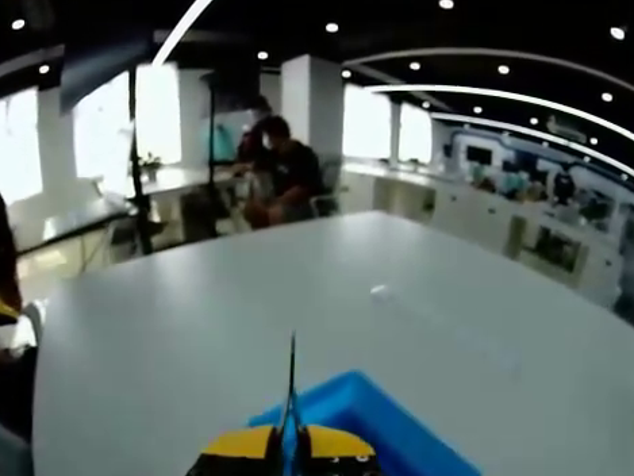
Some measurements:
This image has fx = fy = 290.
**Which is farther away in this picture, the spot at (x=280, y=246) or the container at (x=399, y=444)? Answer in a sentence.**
The spot at (x=280, y=246) is the farther one.

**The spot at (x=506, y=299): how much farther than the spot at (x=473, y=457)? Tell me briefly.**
Around 1.1 feet deeper.

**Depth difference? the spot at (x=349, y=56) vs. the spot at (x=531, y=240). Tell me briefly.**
by 1.7 feet

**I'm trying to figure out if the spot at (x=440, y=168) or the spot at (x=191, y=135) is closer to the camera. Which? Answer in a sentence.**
The spot at (x=191, y=135) is closest.

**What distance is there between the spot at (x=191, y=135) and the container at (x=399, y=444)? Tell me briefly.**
Just about 13.8 feet.

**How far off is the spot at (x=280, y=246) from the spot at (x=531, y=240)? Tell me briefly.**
Somewhere around 12.1 feet.

